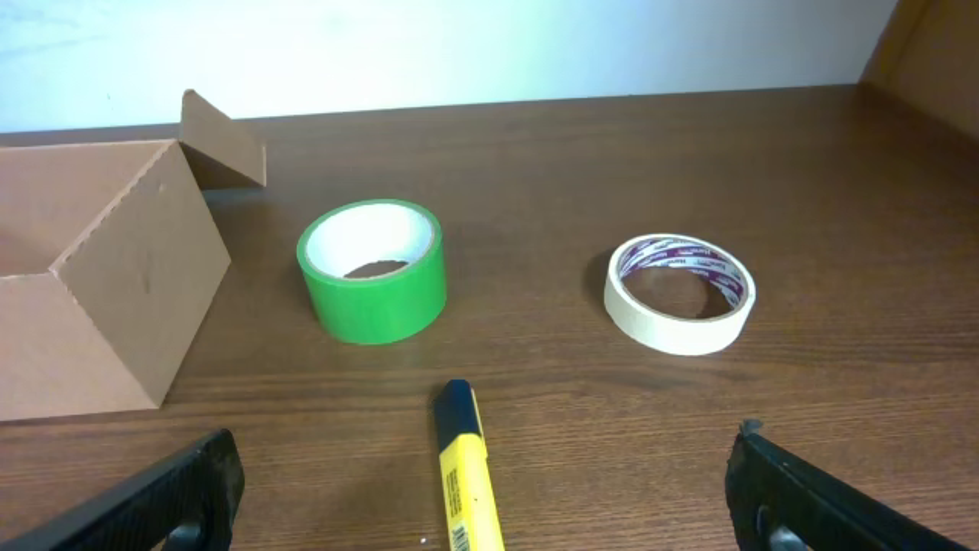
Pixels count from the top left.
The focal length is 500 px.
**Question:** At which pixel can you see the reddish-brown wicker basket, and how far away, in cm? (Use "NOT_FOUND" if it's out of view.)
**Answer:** NOT_FOUND

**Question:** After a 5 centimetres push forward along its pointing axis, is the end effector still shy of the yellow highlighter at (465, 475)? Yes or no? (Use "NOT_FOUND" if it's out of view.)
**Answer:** Yes

